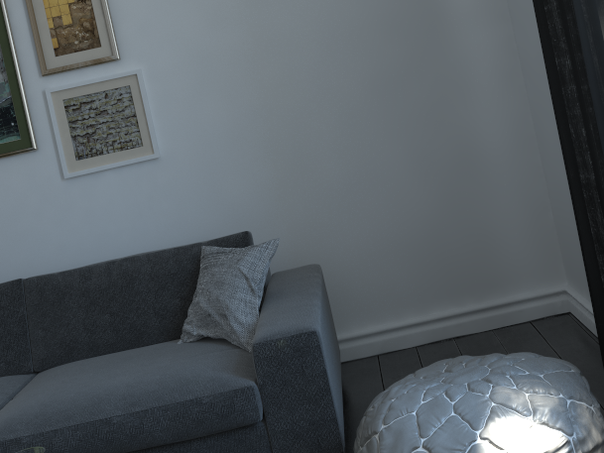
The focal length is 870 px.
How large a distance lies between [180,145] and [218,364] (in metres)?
1.21

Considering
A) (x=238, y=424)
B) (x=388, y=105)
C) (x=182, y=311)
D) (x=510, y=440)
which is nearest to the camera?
(x=510, y=440)

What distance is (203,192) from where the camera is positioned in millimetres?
3948

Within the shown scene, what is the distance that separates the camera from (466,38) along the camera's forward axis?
3.80 m

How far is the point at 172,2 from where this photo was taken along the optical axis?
3814 millimetres

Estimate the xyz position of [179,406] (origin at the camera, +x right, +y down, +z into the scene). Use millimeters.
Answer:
(-381, 553, 2863)

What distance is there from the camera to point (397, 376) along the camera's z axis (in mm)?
3702

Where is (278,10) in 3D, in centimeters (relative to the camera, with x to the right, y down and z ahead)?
(-11, -96, 381)

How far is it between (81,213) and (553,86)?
223cm

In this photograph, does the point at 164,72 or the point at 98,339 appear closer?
the point at 98,339

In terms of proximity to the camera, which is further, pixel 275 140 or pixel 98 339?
pixel 275 140

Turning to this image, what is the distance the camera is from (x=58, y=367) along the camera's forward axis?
3599 mm

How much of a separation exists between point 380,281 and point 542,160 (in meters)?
0.90

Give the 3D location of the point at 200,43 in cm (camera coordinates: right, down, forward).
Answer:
(-45, -81, 384)

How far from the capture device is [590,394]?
94.9 inches

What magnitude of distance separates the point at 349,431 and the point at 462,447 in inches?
43.1

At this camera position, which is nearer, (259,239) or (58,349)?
(58,349)

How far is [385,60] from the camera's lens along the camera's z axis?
12.6 feet

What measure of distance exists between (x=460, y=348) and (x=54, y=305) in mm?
1699

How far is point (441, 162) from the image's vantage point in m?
3.89

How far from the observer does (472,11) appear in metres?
3.78

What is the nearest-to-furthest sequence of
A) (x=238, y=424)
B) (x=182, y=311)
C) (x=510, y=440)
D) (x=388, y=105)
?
(x=510, y=440) < (x=238, y=424) < (x=182, y=311) < (x=388, y=105)

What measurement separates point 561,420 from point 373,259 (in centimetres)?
179
